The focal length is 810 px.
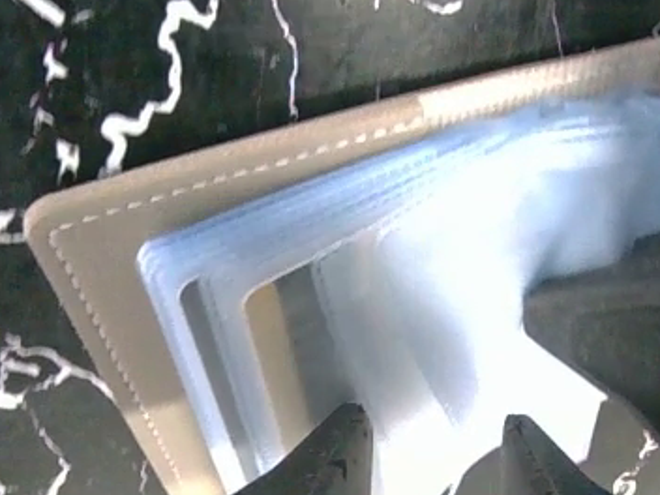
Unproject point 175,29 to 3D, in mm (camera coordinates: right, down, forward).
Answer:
(-19, -27, 110)

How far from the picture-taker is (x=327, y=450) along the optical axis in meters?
0.117

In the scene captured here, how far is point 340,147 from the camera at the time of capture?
0.412 feet

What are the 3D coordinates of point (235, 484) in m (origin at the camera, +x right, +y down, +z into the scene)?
(-0.018, 0.046, 0.156)

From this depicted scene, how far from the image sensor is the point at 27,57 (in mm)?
107

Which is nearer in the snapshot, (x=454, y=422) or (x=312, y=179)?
(x=312, y=179)

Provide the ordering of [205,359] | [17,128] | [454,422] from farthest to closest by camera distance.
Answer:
[454,422] > [205,359] > [17,128]

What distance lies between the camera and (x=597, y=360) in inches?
5.81

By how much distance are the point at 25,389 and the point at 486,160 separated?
87 millimetres

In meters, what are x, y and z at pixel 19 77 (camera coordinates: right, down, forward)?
(-0.038, -0.021, 0.109)

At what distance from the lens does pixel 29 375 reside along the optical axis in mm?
143

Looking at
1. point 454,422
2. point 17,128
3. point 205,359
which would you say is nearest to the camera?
point 17,128

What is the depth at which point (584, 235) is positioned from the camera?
0.467 ft

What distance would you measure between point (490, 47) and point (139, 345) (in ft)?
0.248

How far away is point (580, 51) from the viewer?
5.09 inches

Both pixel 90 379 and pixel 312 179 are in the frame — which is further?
pixel 90 379

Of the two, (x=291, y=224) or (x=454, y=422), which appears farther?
(x=454, y=422)

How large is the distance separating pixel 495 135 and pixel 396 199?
19 mm

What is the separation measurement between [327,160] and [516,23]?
35 mm

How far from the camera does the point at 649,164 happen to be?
0.133 metres

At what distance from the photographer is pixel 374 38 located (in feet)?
0.386

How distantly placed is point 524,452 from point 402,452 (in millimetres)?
55
